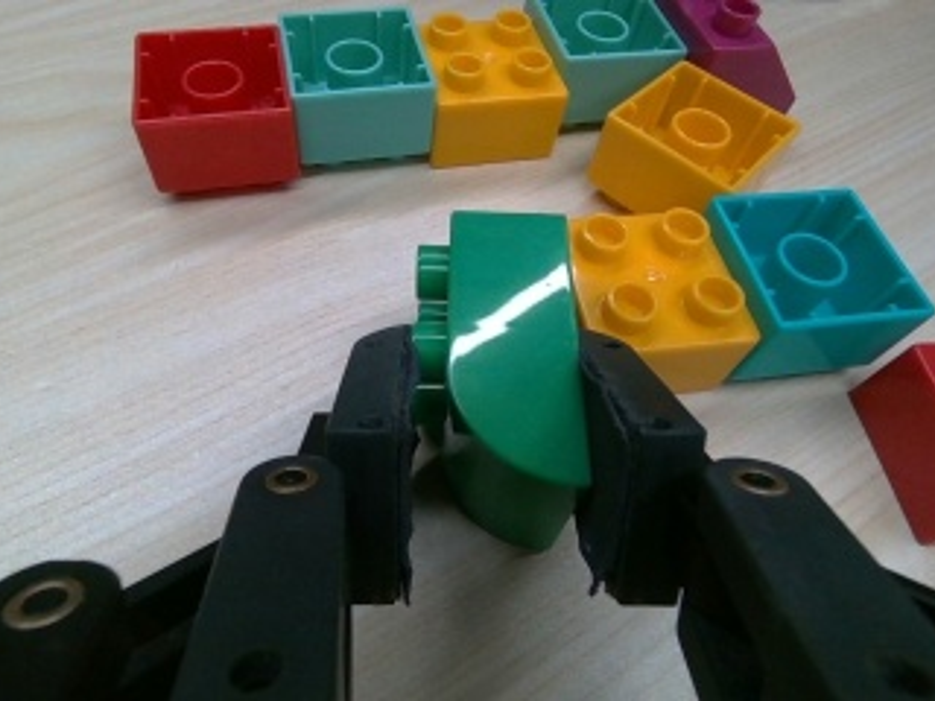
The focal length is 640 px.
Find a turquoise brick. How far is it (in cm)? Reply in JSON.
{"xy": [819, 278], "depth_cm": 12.4}
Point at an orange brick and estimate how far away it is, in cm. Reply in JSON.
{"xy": [653, 293], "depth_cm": 11.1}
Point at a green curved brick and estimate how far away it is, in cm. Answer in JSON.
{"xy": [515, 334], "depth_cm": 8.9}
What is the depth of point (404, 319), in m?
0.13
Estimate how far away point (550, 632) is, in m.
0.10
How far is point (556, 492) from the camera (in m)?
0.08
